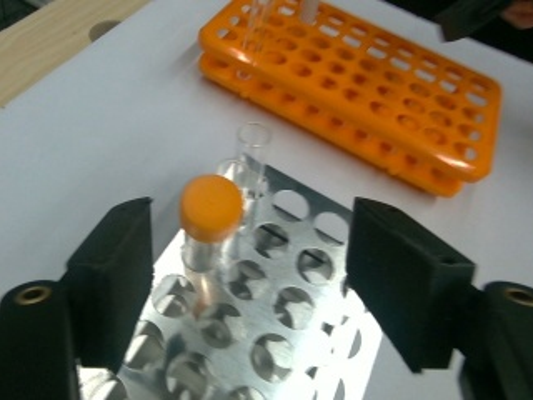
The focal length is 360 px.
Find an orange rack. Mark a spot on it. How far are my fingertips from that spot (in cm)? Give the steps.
Where the fingertips would meet: pixel (249, 224), depth ≈ 11.4 cm
Orange rack: pixel (395, 104), depth ≈ 27.8 cm
Ahead = object depth - fingertip depth = 27.8 - 11.4 = 16.4 cm
Right of the fingertips ≈ 12.7 cm
Down from the fingertips ≈ -8.2 cm
Straight-line distance = √(ahead² + right² + down²) = √(16.4² + 12.7² + (-8.2)²) = 22.3 cm
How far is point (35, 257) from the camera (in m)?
0.227
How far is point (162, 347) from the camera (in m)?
0.142
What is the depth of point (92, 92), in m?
0.305
